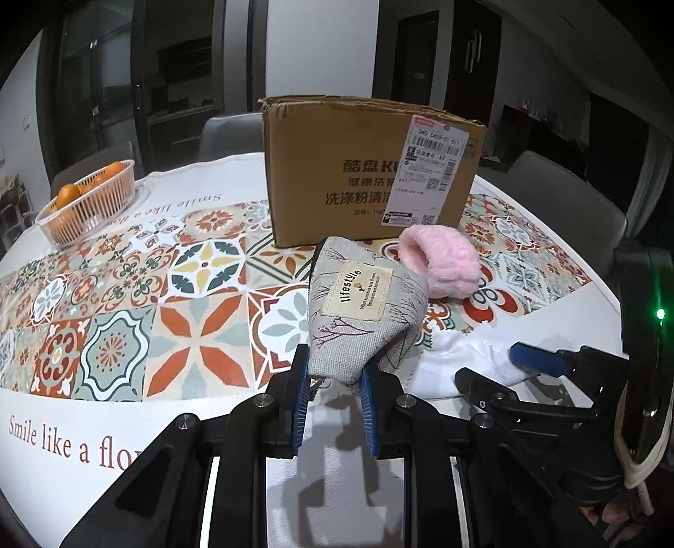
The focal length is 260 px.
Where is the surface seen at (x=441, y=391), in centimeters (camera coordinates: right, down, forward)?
(7.5, 7.4, 16.1)

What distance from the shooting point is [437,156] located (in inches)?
8.85

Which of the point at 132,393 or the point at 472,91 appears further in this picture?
the point at 472,91

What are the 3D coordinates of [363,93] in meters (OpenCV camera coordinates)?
(0.164, -1.069, 1.140)

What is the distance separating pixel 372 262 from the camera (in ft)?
0.473

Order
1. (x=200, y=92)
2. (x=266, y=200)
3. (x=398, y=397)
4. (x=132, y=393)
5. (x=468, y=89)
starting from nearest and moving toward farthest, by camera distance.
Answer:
(x=398, y=397) → (x=132, y=393) → (x=266, y=200) → (x=468, y=89) → (x=200, y=92)

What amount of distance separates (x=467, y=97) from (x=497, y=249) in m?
2.636

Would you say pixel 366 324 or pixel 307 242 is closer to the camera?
pixel 366 324

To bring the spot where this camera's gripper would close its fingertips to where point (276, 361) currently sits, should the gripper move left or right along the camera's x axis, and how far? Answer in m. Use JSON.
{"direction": "left", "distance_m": 0.040}

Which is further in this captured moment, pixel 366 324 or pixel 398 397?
pixel 366 324

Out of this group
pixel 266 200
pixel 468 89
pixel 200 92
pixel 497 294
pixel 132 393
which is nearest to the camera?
pixel 132 393

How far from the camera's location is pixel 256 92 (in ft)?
3.323

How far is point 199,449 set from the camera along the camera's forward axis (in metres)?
0.057

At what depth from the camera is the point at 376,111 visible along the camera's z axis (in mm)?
183

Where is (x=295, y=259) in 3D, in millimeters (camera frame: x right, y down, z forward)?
(-38, -27, 258)

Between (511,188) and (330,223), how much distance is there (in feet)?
1.804

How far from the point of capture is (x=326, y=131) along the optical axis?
0.189m

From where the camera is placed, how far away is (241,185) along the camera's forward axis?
40.6 centimetres

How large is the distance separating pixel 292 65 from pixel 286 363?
1.421 metres

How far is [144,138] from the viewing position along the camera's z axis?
1010mm

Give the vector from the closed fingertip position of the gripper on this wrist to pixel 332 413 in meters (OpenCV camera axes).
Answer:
(-0.001, 0.045, 0.020)

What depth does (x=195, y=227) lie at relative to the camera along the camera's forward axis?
0.992 feet

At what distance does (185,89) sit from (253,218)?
3.580 m

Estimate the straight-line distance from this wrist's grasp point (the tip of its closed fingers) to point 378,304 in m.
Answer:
0.036

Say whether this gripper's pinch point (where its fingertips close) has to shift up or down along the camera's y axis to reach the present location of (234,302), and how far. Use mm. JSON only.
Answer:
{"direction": "up", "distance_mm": 21}

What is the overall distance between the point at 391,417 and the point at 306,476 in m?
0.089

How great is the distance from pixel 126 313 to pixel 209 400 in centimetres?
13.6
